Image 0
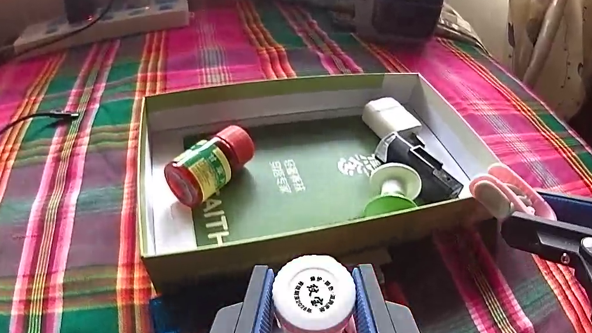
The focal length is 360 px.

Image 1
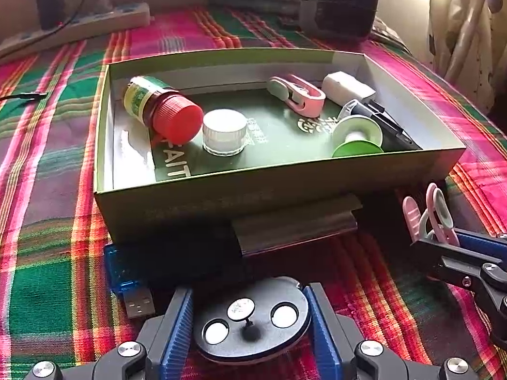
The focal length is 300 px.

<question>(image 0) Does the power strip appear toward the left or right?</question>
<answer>Left.</answer>
